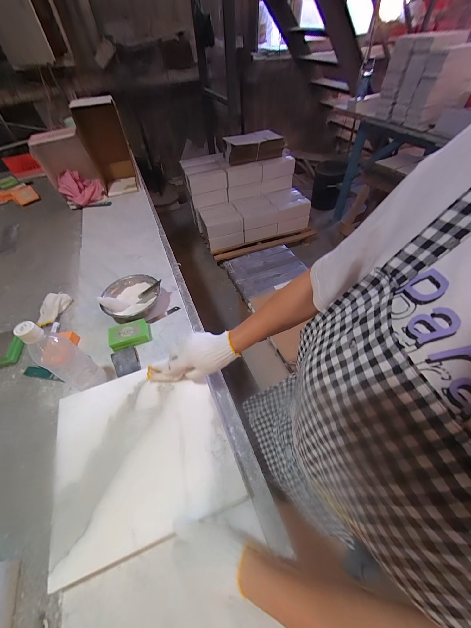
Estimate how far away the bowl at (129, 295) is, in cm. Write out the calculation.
Opposite edges: (98, 298), (157, 298)
Real size ≈ 17.1 cm
Apparent size = 157 − 98 = 59 px
Focal length ≈ 230 px
Depth = focal length × real size ÷ apparent size = 230 × 17.1 ÷ 59 = 66.7 cm
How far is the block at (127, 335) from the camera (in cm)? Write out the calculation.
Opposite edges: (108, 340), (150, 330)
Real size ≈ 11.4 cm
Apparent size = √((150 − 108)² + (340 − 330)²) = 43 px
Depth = focal length × real size ÷ apparent size = 230 × 11.4 ÷ 43 = 61.0 cm
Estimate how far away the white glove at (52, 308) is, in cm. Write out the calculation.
Opposite edges: (67, 294), (38, 325)
Real size ≈ 12.9 cm
Apparent size = √((67 − 38)² + (325 − 294)²) = 42 px
Depth = focal length × real size ÷ apparent size = 230 × 12.9 ÷ 42 = 70.6 cm
